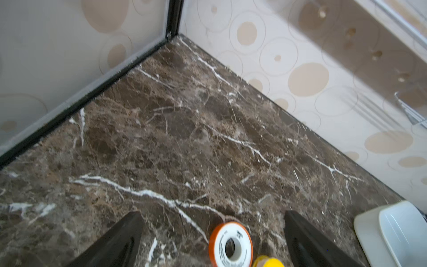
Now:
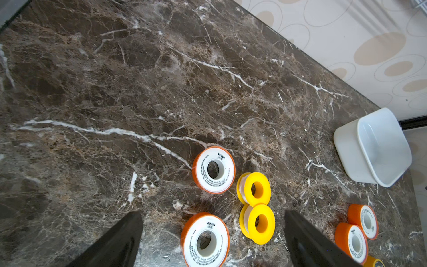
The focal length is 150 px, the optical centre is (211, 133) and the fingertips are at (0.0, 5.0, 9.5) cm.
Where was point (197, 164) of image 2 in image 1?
[216, 240]
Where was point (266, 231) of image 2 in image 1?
out of view
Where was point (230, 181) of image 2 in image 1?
[246, 265]
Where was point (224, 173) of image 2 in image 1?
[242, 255]
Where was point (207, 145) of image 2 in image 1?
[225, 217]
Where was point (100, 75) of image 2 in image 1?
[146, 141]
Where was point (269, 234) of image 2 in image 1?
out of view
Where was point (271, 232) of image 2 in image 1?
out of view
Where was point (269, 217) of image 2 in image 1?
out of view
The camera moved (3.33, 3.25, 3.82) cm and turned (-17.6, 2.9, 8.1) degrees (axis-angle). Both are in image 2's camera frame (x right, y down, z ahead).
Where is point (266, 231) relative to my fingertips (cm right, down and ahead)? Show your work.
Same point in image 1: out of view, so can't triangulate
Estimated depth ≈ 25.5 cm
Right of the camera ≈ 9.3 cm
Down from the camera ≈ 15.7 cm
Offset = (right, down, depth) - fingertips = (9.3, 15.7, 25.5) - (0.0, 5.0, 9.5) = (9.3, 10.7, 16.0) cm
If I closed now, would that point be between the fingertips? no
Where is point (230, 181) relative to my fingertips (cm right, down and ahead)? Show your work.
Same point in image 1: (246, 265)
Lens distortion: small
Without the rotation = (246, 265) rotated by (17.6, -2.9, -8.1) degrees = (245, 194)
Disparity in x = 245 - 230 = 15 px
Pixels from centre = 245 - 211 = 34 px
Depth = (focal length * move right - pixels from centre * move ahead) / disparity = (150 * 3.33 - 34 * 3.82) / 15 = (499.5 - 129.88) / 15 = 369.62 / 15 = 24.6 cm
Right of the camera ≈ 3.0 cm
Down from the camera ≈ 7.4 cm
Offset = (right, down, depth) - fingertips = (3.0, 7.4, 24.6) - (0.0, 5.0, 9.5) = (3.0, 2.4, 15.1) cm
If I closed now, would that point be between the fingertips? no
